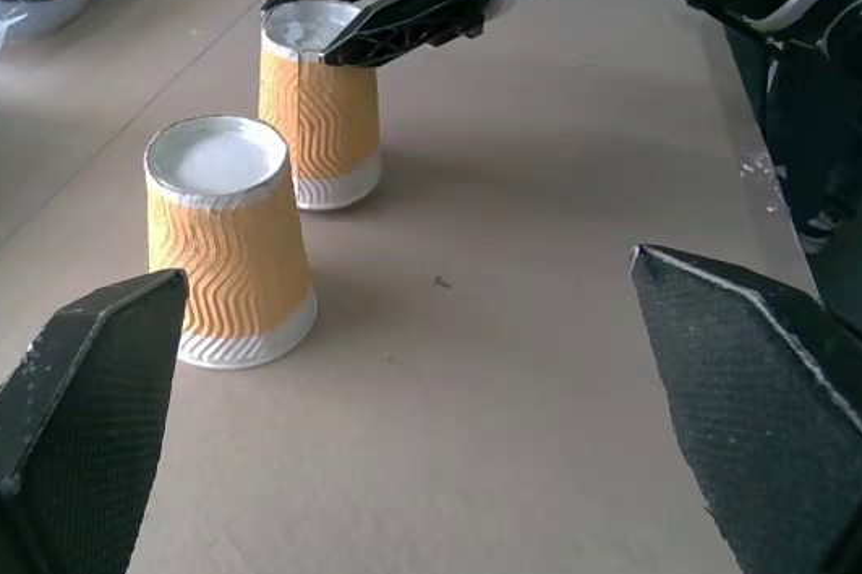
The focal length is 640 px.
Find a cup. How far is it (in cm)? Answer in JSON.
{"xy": [224, 222], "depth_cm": 22.4}
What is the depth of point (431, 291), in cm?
30.0
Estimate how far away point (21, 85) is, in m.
0.432
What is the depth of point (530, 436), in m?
0.246
